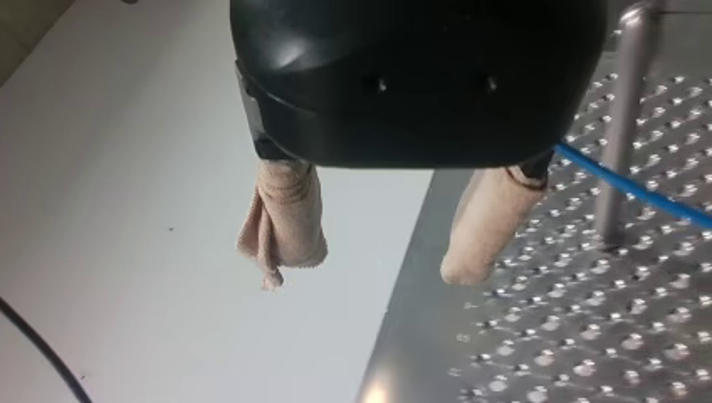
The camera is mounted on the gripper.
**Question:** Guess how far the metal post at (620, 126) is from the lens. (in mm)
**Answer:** about 217 millimetres

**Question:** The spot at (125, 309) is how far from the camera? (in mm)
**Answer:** about 1230 millimetres

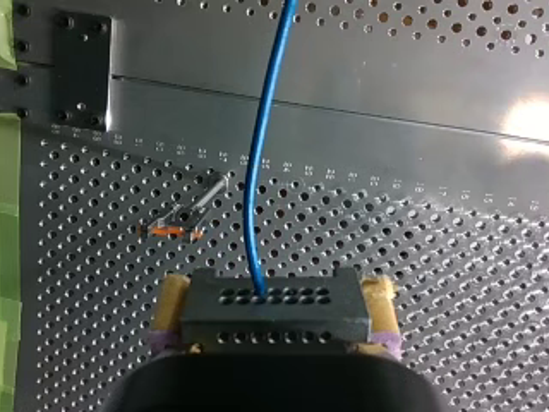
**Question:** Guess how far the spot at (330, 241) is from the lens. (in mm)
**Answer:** about 484 millimetres

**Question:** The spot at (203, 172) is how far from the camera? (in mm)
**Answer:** about 480 millimetres

